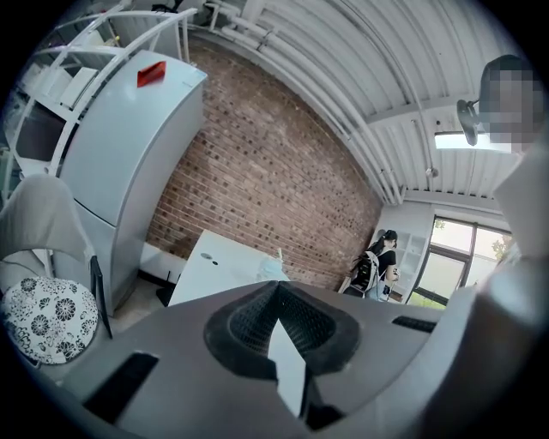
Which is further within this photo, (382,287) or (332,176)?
(332,176)

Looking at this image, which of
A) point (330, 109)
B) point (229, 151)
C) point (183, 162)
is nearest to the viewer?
point (183, 162)

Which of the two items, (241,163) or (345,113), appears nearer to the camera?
(241,163)

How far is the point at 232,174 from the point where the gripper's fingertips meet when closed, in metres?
1.190

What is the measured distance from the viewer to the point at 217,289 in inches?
15.35

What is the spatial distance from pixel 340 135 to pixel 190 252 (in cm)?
236.1

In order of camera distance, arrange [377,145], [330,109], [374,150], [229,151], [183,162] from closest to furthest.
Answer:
[183,162], [229,151], [330,109], [377,145], [374,150]

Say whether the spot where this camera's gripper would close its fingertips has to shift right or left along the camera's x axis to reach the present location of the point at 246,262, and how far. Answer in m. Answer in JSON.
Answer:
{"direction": "left", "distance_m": 0.193}

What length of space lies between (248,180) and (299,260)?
3.870 ft

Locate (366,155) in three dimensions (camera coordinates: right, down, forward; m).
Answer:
(1.405, -0.963, 1.680)

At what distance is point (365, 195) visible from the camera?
213.5 cm

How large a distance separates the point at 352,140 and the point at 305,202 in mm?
1190

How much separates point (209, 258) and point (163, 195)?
2.687 feet

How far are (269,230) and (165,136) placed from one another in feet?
3.849

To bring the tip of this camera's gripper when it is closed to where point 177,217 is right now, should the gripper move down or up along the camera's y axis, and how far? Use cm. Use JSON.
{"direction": "up", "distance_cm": 5.1}

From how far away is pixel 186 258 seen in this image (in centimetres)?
105.6

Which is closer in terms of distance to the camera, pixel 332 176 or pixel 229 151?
pixel 229 151

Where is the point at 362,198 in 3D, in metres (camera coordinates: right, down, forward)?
(1.552, -0.338, 2.094)

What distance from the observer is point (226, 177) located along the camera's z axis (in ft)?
3.653

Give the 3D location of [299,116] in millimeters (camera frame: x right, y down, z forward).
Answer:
(276, -1210, 1313)

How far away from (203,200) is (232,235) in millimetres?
428

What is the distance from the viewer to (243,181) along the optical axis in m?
1.185

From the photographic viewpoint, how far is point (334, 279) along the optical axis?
2114 millimetres

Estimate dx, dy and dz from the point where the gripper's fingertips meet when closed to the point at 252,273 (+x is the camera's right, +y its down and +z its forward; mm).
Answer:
(-137, 247, 547)

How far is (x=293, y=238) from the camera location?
1550mm

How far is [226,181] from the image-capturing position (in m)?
1.120

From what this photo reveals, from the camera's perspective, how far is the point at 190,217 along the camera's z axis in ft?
3.378
